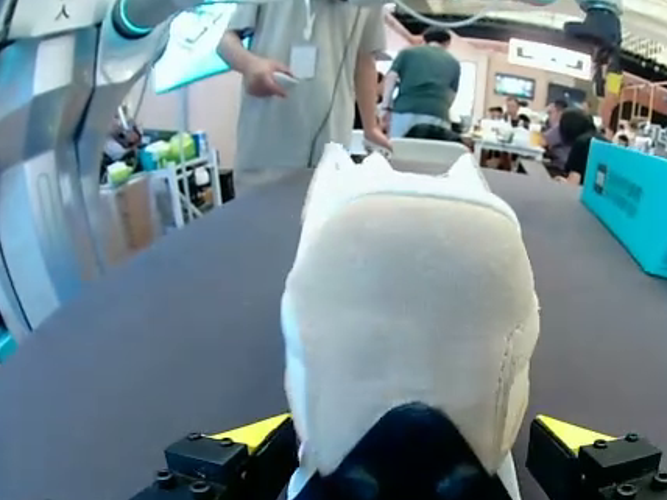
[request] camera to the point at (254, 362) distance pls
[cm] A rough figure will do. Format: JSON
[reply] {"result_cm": 19}
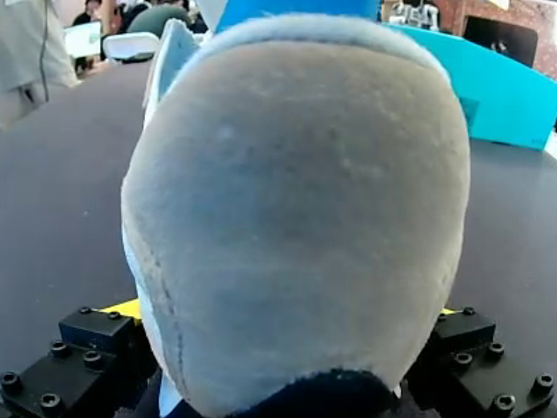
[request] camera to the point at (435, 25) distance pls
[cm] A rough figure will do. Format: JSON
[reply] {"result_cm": 320}
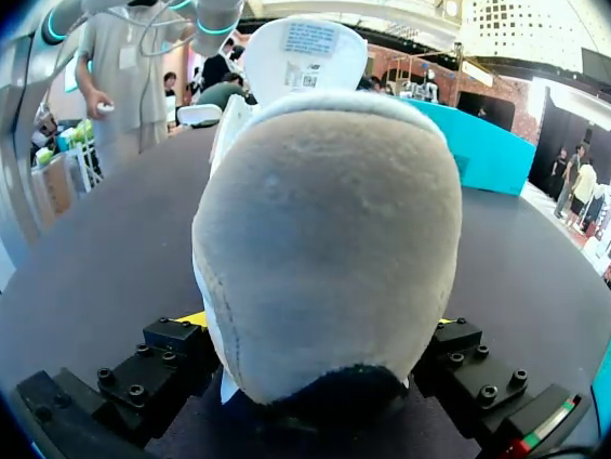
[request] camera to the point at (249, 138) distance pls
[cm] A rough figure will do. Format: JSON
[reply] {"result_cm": 5}
